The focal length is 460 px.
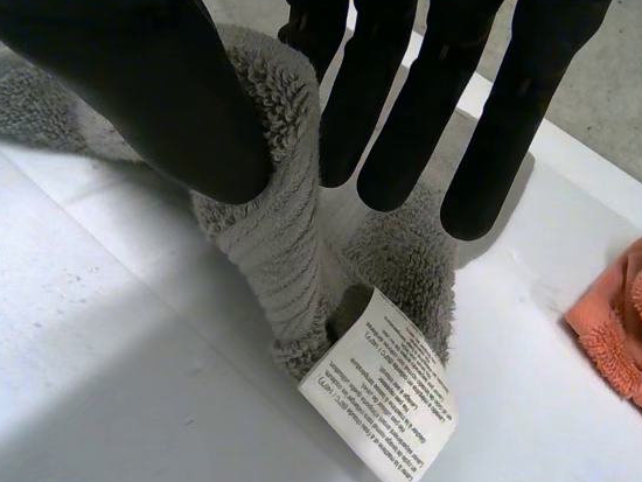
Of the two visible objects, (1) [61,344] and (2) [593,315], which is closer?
(1) [61,344]

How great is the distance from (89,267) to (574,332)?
22.9 centimetres

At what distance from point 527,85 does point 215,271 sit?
0.116 m

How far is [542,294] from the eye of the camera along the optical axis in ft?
0.832

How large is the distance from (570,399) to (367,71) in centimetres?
16.9

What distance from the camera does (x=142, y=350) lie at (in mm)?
140

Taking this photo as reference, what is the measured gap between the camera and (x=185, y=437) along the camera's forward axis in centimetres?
12.8

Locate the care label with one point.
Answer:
(381,396)

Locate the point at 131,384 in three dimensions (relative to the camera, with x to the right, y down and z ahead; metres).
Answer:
(-0.054, 0.041, 0.132)

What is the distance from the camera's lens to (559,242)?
1.025ft

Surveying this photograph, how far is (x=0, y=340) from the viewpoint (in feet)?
0.416

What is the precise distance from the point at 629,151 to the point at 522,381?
0.481 m

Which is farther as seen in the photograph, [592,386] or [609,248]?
[609,248]

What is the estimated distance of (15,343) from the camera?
0.128 metres

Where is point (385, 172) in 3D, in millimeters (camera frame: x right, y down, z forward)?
(18, -19, 129)

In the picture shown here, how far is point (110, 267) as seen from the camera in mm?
153

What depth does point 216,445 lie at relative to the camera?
129 mm

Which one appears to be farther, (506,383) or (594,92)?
(594,92)
